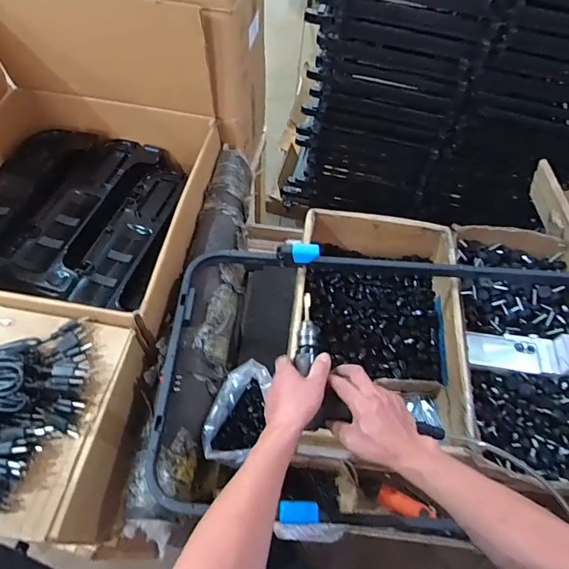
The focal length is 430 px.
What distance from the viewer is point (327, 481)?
88.8cm

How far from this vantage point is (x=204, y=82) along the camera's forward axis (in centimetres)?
96.6

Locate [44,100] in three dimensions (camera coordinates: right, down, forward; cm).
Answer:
(-66.0, -50.6, 117.5)

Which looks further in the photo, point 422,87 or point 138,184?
point 422,87

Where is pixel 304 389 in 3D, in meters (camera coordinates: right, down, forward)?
(0.029, 0.149, 0.606)

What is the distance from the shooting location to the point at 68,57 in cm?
99.1

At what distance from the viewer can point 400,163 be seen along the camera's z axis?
189.6 cm

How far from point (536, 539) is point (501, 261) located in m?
0.769

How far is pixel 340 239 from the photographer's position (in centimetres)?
108.5

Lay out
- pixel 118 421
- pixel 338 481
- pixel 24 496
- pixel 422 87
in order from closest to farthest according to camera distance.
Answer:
pixel 24 496 < pixel 118 421 < pixel 338 481 < pixel 422 87

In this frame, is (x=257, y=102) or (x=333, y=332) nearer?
(x=333, y=332)

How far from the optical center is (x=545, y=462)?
0.845m

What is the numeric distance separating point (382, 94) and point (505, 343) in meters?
1.040

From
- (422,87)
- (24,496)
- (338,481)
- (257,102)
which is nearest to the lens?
(24,496)

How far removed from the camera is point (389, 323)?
102.6 cm

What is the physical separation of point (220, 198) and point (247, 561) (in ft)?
2.471

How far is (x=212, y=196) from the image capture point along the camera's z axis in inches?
39.92

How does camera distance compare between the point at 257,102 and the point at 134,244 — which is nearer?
the point at 134,244

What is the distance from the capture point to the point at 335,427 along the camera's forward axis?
64.4cm

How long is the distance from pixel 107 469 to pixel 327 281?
0.626m

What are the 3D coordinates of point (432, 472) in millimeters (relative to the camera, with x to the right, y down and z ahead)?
(185, 236, 536)

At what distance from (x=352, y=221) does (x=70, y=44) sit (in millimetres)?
760

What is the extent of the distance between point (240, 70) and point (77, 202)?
50.3 cm
